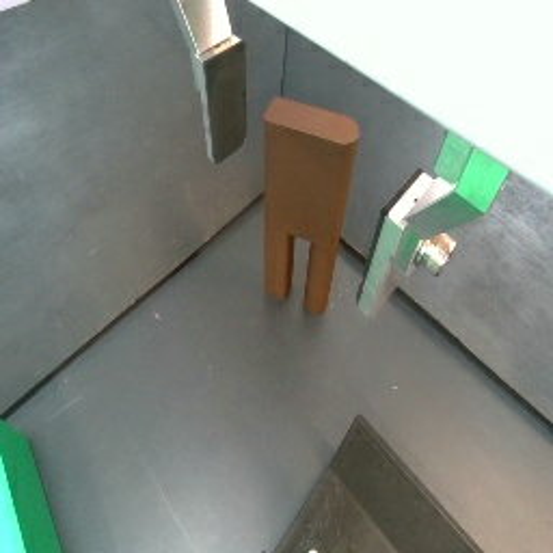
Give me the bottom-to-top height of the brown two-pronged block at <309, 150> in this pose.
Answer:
Its top is 0.151 m up.
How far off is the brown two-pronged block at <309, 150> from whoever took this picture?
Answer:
About 0.224 m.
